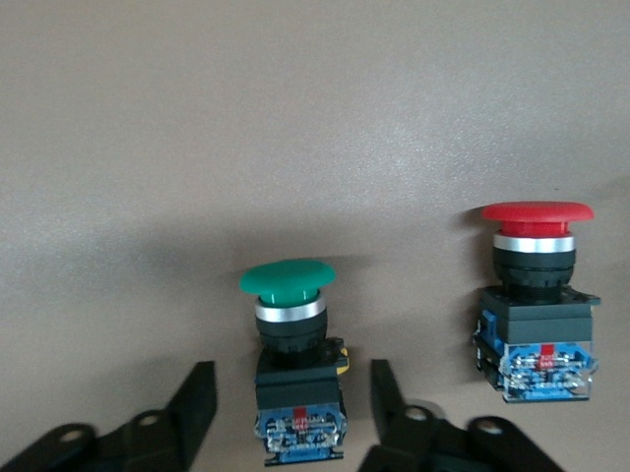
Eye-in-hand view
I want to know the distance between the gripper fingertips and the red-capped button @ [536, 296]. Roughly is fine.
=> 4 inches
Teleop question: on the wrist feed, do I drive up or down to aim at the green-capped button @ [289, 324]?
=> up
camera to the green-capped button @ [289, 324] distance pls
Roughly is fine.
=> 6 inches
